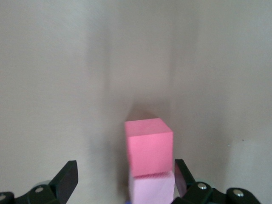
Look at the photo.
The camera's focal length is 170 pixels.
Align with the red block at (x=149, y=145): left or right?
right
How much more must the gripper move forward for its fingers to be level with the red block at (x=149, y=145)? [cm] Don't use digits.
five centimetres
